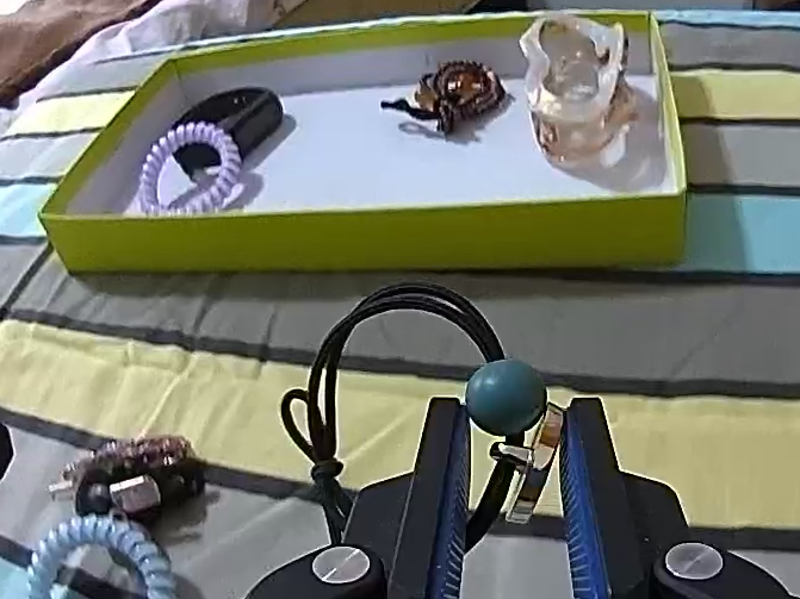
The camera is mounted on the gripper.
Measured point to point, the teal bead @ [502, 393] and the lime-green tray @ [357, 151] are 246mm apart.
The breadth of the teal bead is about 13mm.
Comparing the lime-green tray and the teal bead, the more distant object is the lime-green tray.
